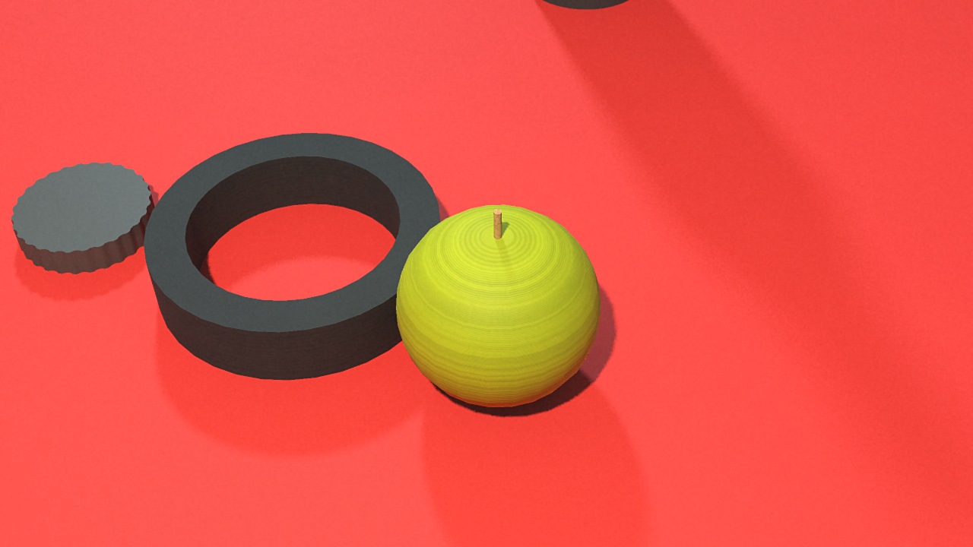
Not the pixel distance, the real one: how far is the spot at pixel (433,75) from the cap near (83,217)?
16.5 cm
Are the camera and the cap near (83,217) separated by more than 19 cm?
yes
Next, the distance between the spot at pixel (189,518) and the spot at pixel (158,281).
8.5 cm
Is the spot at pixel (623,533) out past 18 cm from the camera?
yes
How far from the camera would you say the spot at pixel (594,346) is?
41.6 cm
Compared with the spot at pixel (158,281), is the spot at pixel (433,75) farther from the camera?
yes
Taking 29 cm as the threshold, is the spot at pixel (524,355) beyond it from the camera?
yes
